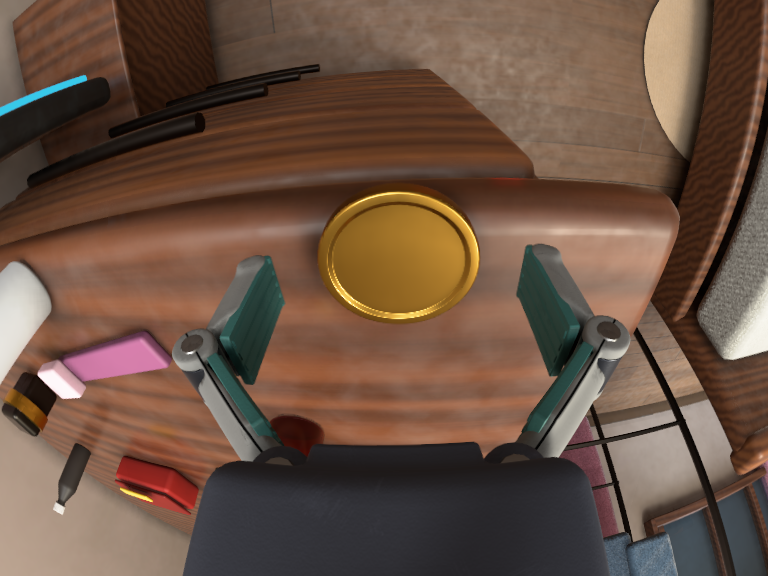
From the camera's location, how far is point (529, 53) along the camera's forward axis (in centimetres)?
84.5

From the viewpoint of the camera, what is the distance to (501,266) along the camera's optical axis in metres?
0.18

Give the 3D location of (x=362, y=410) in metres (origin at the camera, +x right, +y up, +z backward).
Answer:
(-0.017, -0.098, -0.272)

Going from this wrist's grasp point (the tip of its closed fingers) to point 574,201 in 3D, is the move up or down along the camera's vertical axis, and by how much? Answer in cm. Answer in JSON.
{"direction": "up", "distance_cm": 3.9}

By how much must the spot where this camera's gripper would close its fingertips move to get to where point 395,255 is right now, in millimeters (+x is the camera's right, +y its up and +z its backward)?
(0, 9, -26)

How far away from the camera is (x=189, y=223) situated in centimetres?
17.6

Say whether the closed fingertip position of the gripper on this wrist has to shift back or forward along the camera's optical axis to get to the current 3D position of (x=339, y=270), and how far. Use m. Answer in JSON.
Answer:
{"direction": "forward", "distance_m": 0.032}

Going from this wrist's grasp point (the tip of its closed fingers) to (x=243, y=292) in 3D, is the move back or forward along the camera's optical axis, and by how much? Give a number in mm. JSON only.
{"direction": "back", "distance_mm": 23}

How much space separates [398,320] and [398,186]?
7.3cm

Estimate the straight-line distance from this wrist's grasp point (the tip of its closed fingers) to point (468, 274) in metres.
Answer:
0.04

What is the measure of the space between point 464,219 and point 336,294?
72 millimetres

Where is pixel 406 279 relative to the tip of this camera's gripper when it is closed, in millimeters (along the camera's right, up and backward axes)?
(5, -2, -34)

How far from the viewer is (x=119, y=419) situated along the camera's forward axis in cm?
34.0

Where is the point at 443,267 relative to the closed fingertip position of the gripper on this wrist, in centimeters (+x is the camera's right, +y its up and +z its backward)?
(2.2, 0.4, -2.9)

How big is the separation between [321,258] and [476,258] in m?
0.07

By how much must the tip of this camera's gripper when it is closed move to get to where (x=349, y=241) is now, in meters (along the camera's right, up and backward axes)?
(-0.021, 0.015, -0.021)

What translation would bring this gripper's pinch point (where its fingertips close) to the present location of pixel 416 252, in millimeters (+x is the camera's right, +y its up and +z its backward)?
(9, 11, -24)

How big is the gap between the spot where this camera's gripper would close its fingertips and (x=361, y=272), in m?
0.04

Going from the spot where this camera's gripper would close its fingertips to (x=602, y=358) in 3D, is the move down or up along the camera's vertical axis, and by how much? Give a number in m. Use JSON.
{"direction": "down", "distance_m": 0.025}

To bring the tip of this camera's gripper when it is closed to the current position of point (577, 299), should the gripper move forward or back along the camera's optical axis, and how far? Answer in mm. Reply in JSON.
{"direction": "back", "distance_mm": 37}
